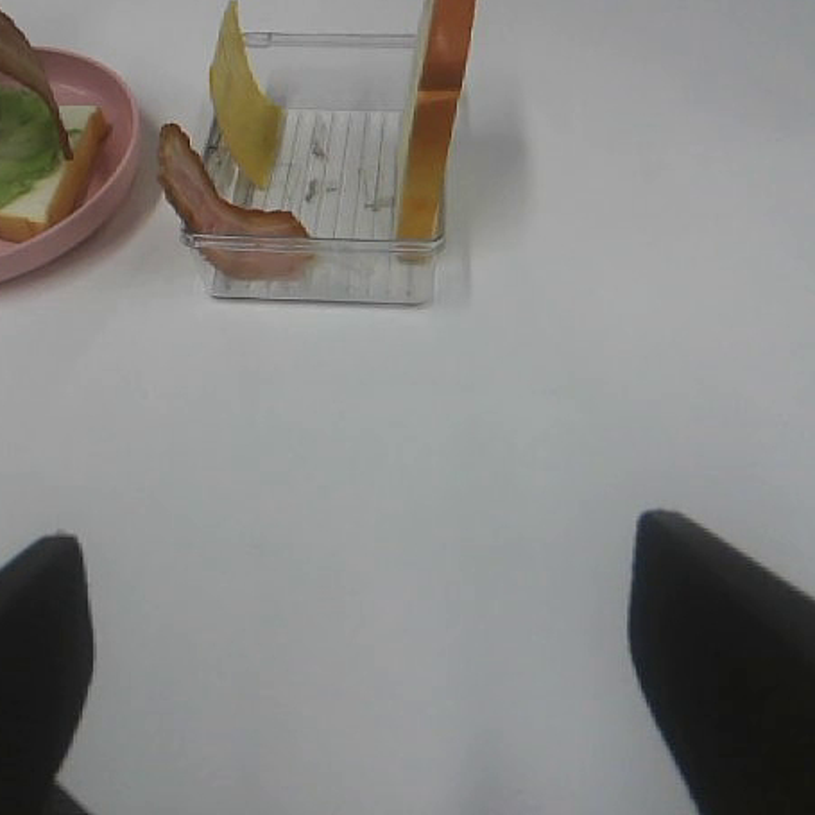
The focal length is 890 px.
On which side, left or right, of the fingers is the bacon strip at [185, 178]? Left
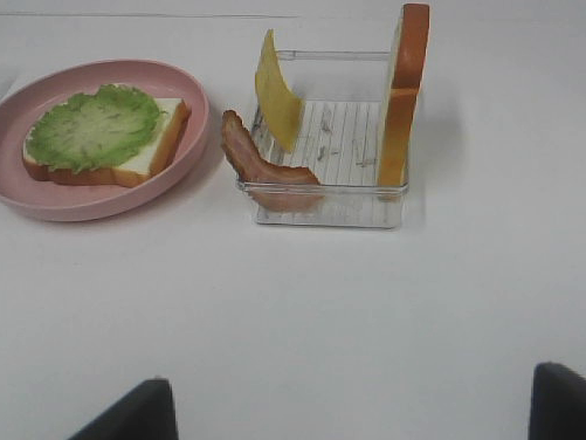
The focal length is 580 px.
On which side, left or right, of the fingers is the bacon strip at [256, 170]? Left
